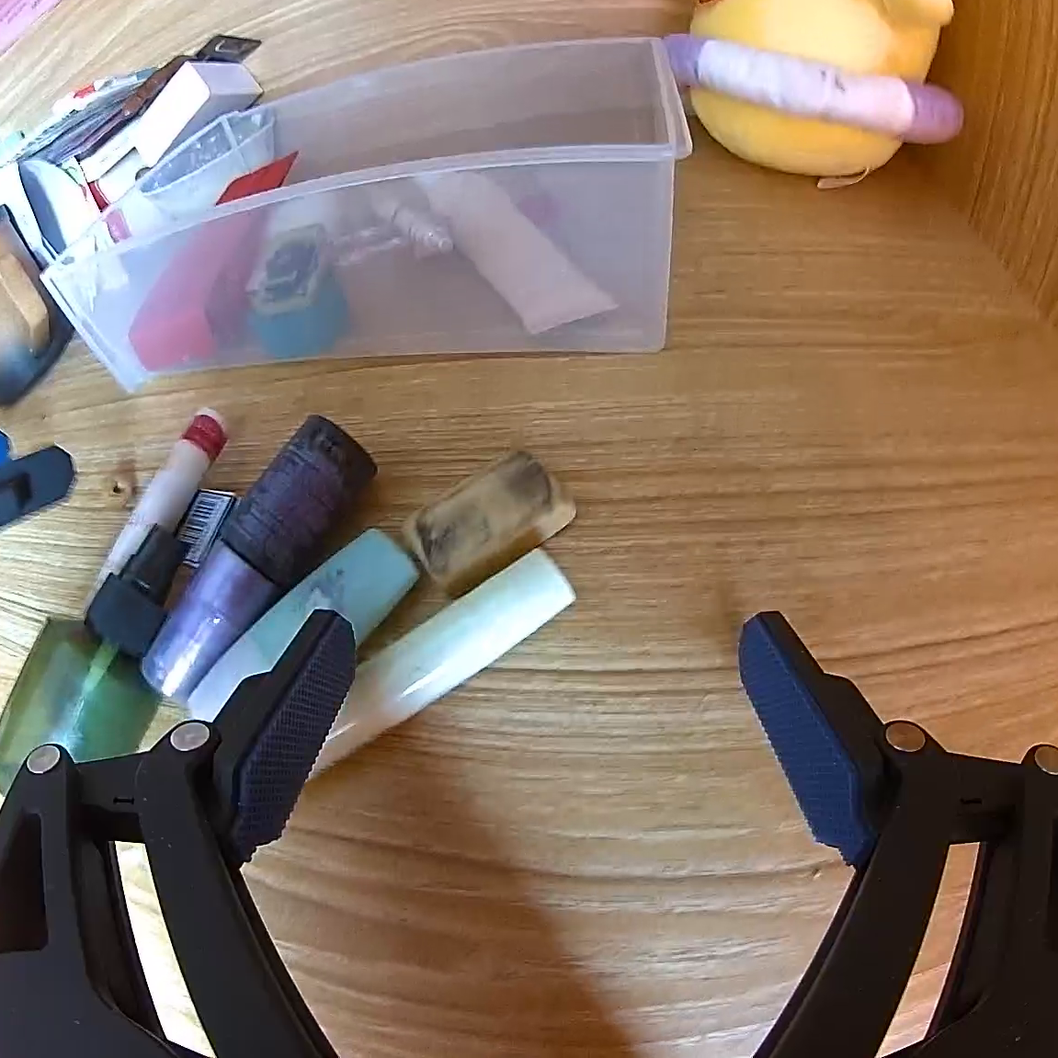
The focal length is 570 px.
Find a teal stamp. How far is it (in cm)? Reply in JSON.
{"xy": [298, 296], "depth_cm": 17.5}
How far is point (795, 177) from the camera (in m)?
0.246
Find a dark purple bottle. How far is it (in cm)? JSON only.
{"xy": [279, 535], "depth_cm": 13.3}
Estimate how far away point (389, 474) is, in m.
0.167
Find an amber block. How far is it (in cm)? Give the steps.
Location: (491, 521)
Edge pixels: (419, 565), (556, 478)
Size in the image = sqrt((556 - 419)**2 + (565 - 478)**2) = 162 px
True size ~ 4.0 cm
Distance from the camera = focal length * true size / size in the image = 570 * 4.0 / 162 = 14.1 cm
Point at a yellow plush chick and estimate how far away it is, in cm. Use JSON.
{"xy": [813, 20], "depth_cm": 15.3}
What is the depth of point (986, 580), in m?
0.116
